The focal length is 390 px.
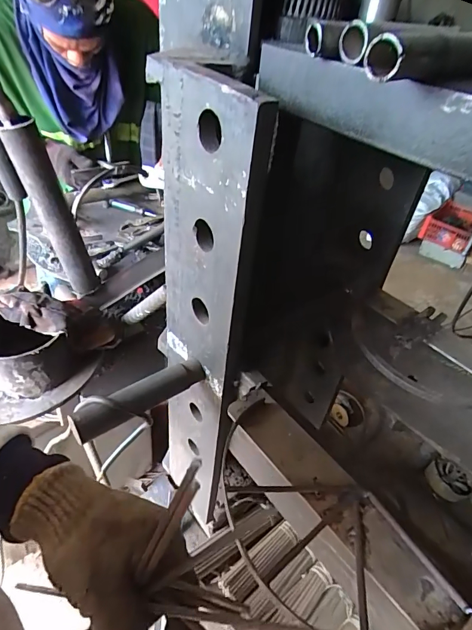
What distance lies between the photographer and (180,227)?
1.315ft

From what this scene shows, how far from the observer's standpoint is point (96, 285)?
0.715m

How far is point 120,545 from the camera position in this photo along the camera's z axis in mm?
255

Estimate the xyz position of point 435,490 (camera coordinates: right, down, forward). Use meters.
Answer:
(0.665, 0.585, 1.316)

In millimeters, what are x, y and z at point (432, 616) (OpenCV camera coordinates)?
(139, 214, 280)

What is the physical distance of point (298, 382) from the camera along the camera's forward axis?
79.0 centimetres

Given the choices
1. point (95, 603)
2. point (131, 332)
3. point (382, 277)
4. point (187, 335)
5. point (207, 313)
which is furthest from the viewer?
point (131, 332)

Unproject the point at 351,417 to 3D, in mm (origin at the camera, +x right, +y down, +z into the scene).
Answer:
(439, 389, 1496)

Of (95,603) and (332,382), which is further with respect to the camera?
(332,382)

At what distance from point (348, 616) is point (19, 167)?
92.0cm

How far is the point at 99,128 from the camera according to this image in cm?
95.2

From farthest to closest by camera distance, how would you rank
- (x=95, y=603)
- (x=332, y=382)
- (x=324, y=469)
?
1. (x=332, y=382)
2. (x=324, y=469)
3. (x=95, y=603)

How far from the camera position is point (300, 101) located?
13.45 inches

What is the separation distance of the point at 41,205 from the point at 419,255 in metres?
2.592

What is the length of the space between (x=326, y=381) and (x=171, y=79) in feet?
1.944

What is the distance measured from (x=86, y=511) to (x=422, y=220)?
2.707 meters

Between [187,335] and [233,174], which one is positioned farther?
[187,335]

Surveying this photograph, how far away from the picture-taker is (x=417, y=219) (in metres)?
2.550

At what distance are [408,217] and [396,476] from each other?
4.003 feet

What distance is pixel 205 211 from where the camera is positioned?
35.6 cm

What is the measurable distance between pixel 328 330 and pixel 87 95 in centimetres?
73.2

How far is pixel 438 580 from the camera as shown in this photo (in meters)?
0.295

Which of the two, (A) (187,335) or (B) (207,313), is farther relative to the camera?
(A) (187,335)
